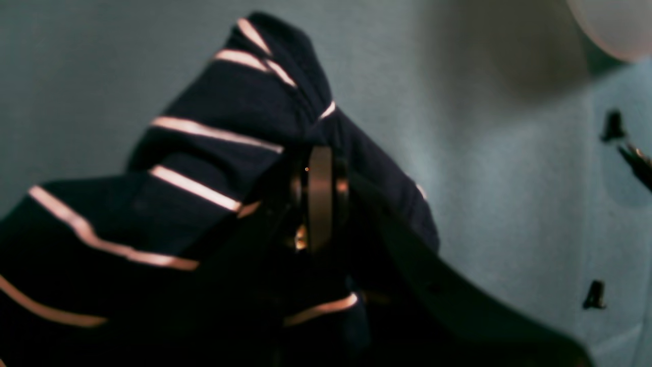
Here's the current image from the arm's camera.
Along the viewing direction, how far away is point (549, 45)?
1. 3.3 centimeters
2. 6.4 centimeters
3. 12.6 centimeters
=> 3
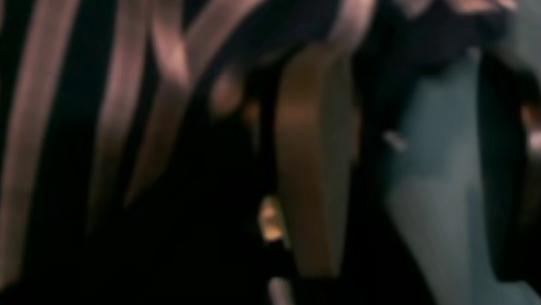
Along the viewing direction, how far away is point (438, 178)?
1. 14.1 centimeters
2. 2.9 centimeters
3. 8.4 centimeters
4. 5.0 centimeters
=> 1
